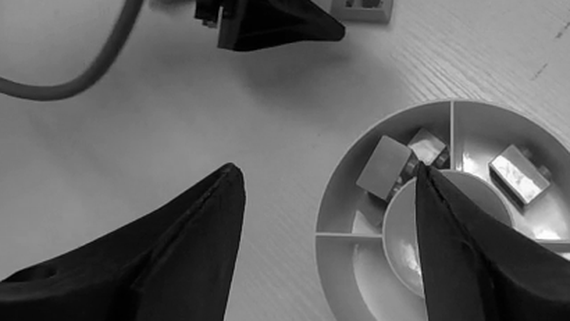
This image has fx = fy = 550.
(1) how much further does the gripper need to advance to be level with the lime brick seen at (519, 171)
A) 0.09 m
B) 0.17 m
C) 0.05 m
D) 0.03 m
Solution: A) 0.09 m
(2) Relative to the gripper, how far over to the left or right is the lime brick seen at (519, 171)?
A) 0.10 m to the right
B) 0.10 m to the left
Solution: A) 0.10 m to the right
